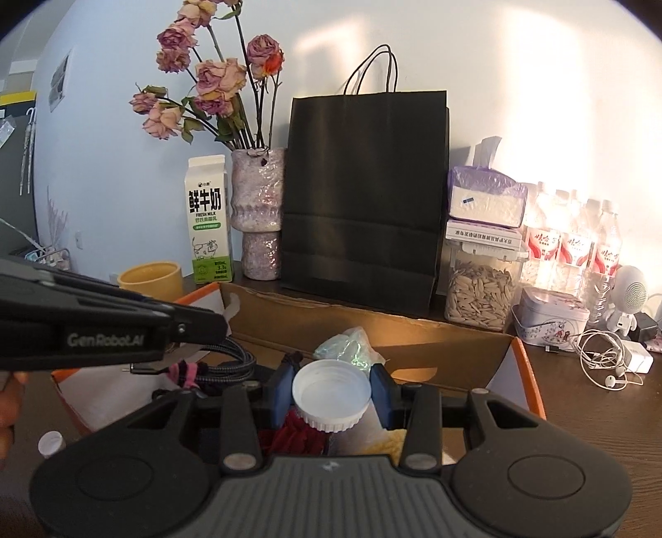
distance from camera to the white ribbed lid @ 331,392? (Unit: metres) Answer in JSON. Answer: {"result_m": 0.13}
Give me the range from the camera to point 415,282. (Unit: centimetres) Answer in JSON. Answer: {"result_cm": 43}
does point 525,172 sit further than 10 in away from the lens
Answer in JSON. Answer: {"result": true}
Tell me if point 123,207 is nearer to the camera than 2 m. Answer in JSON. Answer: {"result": true}
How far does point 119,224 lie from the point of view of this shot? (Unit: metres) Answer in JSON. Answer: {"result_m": 0.92}
